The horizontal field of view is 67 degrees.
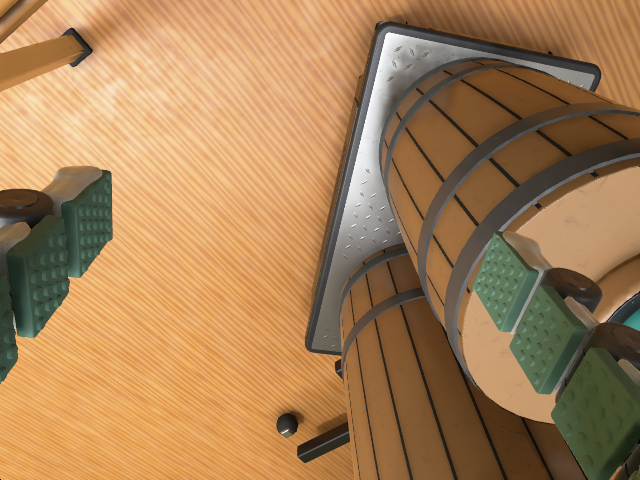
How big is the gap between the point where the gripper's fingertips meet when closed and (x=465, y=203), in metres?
0.443

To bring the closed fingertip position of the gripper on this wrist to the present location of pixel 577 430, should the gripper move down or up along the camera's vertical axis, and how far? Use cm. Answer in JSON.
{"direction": "down", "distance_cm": 4.4}

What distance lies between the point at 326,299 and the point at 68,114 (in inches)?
29.65

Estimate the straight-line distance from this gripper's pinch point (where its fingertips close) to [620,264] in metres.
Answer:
0.461

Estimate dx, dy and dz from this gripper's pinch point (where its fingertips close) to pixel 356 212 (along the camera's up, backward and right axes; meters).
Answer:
(0.061, -0.946, 0.088)

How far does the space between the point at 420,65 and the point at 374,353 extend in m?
0.565

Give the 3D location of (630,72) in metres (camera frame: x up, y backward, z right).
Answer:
(0.394, -1.127, 0.731)

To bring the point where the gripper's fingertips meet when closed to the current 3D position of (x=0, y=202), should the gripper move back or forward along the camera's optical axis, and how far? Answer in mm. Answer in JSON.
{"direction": "back", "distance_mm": 42}

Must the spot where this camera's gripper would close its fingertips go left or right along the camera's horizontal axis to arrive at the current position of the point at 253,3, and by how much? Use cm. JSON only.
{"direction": "left", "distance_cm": 13.7}

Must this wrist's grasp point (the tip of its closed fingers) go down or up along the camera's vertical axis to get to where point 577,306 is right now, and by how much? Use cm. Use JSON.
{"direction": "down", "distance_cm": 1.9}

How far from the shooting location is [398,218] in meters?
0.803

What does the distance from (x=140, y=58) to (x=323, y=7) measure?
41.8 cm

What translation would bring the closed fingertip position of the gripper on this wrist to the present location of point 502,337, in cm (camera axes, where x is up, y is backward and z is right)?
(-11.1, -38.3, 20.7)

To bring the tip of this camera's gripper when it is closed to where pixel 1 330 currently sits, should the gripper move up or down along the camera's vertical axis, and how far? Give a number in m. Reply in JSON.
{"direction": "down", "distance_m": 0.019}

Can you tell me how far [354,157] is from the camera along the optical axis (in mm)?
1032

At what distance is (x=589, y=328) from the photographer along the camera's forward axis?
0.369ft

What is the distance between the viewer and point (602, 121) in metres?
0.524

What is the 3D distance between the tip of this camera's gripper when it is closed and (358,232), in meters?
0.976

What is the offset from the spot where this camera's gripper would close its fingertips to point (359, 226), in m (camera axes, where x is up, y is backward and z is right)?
(0.029, -0.964, 0.096)

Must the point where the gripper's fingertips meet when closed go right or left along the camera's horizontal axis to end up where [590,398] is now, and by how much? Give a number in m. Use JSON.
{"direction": "right", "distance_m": 0.062}
